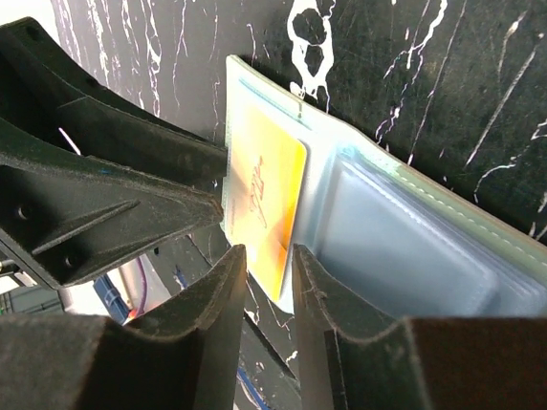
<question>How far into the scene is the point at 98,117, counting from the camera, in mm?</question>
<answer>180 millimetres</answer>
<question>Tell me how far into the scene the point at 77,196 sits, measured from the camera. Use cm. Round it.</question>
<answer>16 centimetres</answer>
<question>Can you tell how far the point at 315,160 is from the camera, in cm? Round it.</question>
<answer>14 centimetres</answer>
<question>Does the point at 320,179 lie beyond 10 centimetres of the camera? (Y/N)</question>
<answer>Y</answer>
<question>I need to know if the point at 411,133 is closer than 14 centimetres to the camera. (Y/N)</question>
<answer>Y</answer>
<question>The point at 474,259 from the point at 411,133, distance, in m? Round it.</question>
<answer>0.04 metres</answer>
